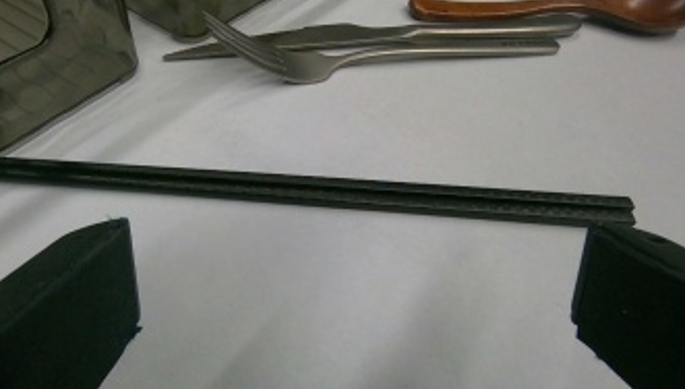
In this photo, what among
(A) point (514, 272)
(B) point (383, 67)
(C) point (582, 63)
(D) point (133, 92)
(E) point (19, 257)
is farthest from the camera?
(C) point (582, 63)

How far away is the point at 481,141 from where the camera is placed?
201 mm

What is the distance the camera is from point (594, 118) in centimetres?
22.4

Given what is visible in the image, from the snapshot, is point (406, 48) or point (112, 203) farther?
point (406, 48)

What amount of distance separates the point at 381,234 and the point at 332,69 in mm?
92

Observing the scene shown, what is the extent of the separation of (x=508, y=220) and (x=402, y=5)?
15.1 cm

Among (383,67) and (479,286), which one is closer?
(479,286)

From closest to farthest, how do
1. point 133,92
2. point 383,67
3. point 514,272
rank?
point 514,272, point 133,92, point 383,67

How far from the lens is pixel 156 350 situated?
125mm

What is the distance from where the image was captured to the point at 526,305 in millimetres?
154

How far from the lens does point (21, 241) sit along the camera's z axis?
0.454 feet

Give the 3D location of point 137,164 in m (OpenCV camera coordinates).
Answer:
(-0.077, -0.011, 0.164)

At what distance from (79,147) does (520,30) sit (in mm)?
231

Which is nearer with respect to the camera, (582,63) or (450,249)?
(450,249)

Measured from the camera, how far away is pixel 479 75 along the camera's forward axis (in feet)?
0.759

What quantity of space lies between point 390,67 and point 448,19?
5.8 centimetres

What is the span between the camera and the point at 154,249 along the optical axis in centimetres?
14.4

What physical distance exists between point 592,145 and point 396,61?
9.9cm

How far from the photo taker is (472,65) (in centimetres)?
23.6

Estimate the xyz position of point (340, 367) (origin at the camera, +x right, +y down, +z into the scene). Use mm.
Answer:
(-1, 51, 131)

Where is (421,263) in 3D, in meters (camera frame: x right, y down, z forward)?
(0.027, 0.024, 0.158)

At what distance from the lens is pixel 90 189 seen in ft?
0.506

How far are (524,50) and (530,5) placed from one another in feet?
0.131
